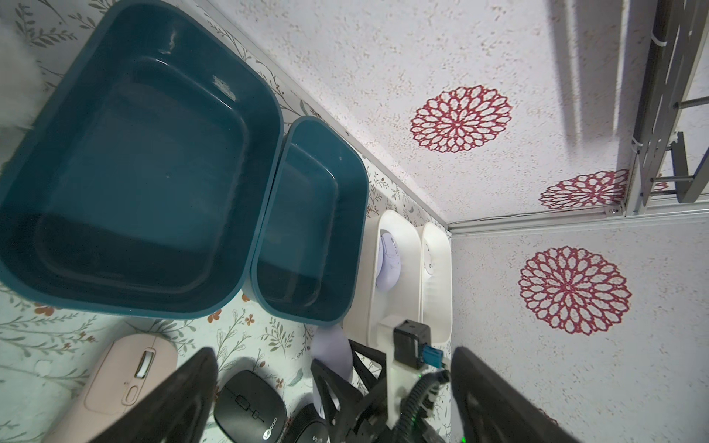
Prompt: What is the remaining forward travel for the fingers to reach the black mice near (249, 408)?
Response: Approx. 9.1 cm

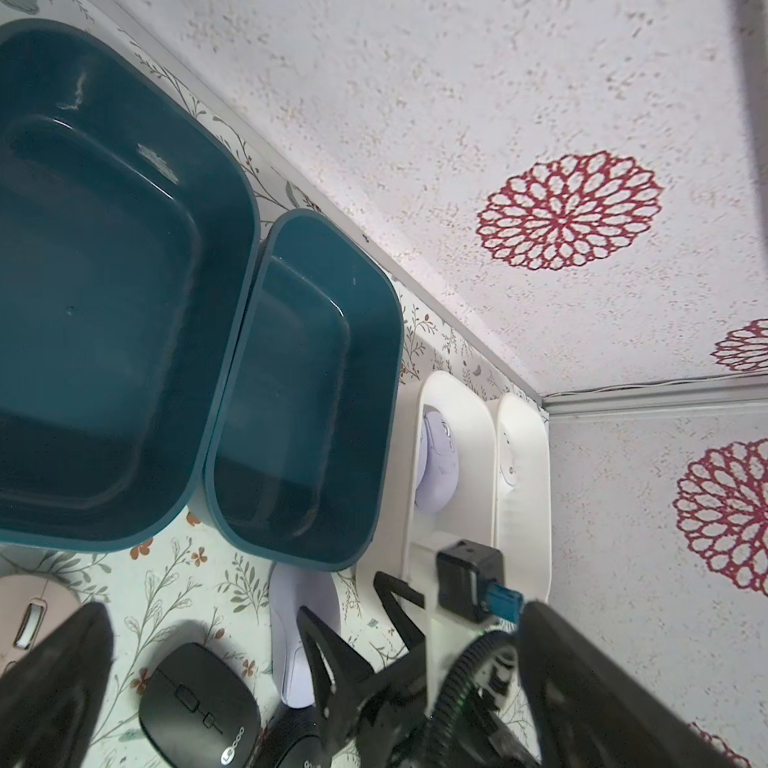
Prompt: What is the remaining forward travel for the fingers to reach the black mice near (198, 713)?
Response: Approx. 9.1 cm

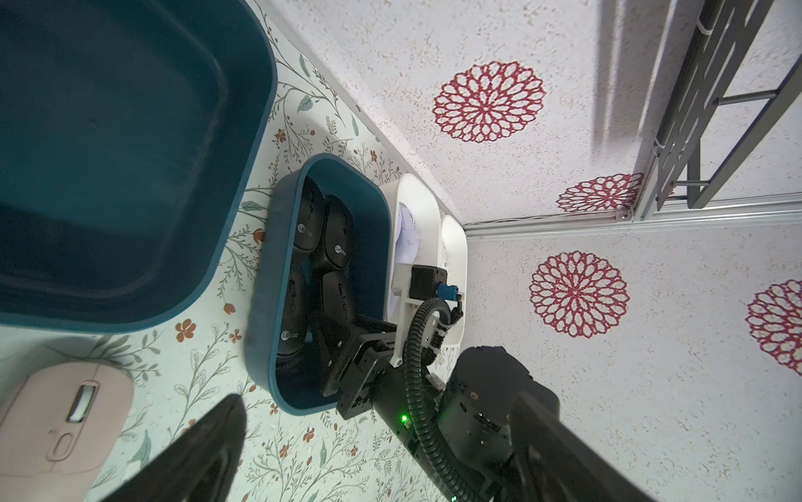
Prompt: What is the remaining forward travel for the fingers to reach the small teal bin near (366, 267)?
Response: Approx. 28.0 cm

